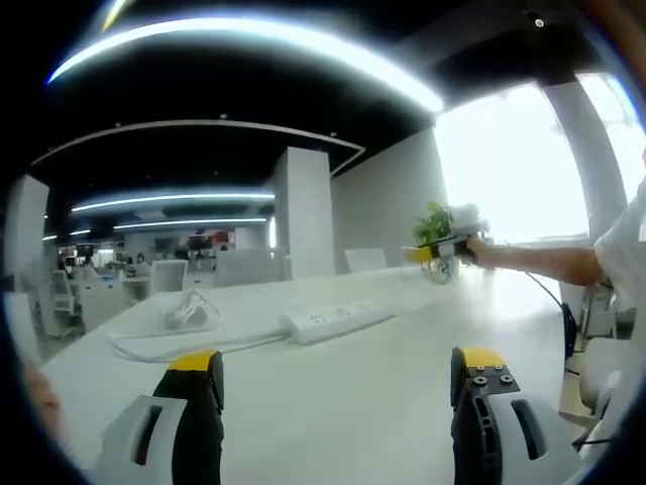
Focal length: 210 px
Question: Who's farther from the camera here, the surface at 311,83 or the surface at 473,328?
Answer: The surface at 311,83.

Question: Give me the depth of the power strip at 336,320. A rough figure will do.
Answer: Around 0.3 m.

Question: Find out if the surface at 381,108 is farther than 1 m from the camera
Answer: Yes.

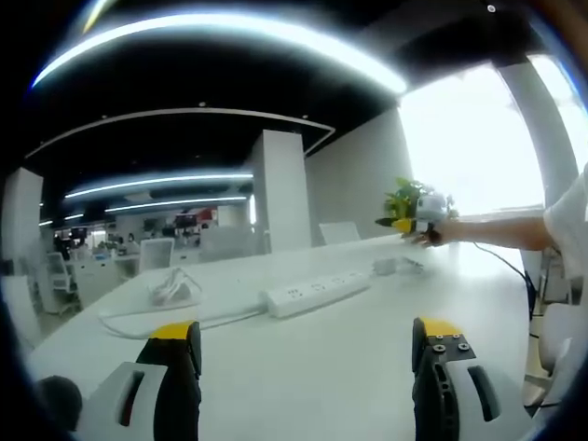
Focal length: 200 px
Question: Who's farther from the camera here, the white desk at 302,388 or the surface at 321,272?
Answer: The surface at 321,272.

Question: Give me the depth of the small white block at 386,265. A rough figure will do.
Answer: Around 0.4 m.

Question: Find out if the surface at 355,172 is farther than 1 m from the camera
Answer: Yes.

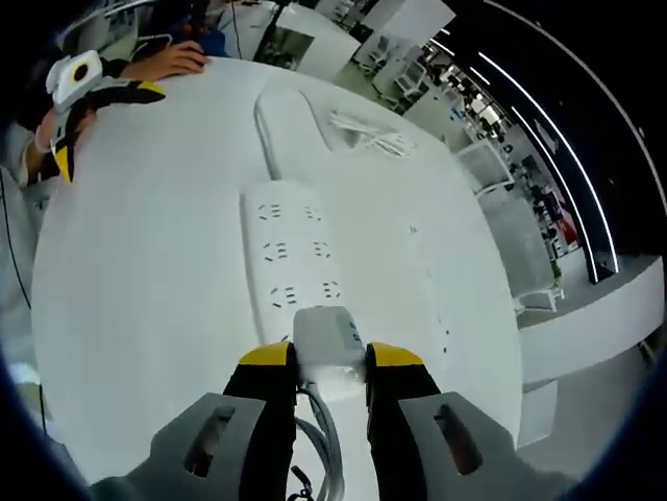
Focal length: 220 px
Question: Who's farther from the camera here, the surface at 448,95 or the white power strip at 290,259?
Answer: The surface at 448,95.

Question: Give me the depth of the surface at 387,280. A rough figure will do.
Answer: Around 0.3 m.

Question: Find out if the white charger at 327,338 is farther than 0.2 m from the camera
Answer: No.

